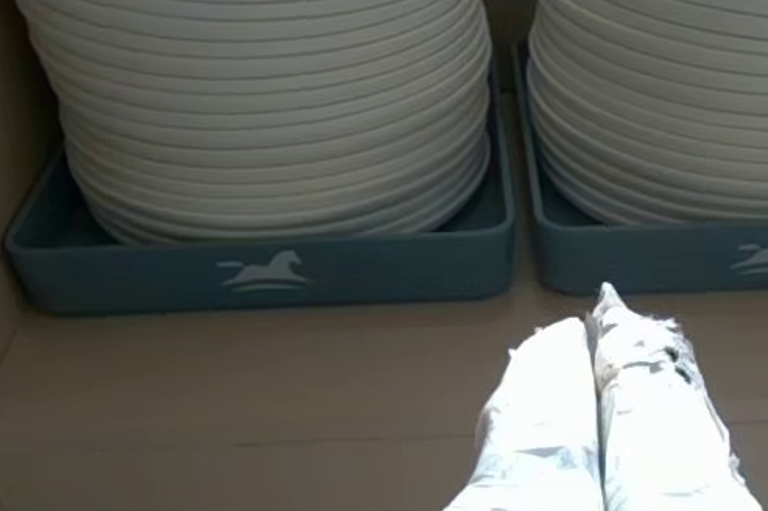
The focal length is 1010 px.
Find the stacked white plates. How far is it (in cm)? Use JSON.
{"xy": [271, 35], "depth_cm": 44.1}
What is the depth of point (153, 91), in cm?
45.5
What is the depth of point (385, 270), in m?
0.504
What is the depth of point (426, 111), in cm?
50.0
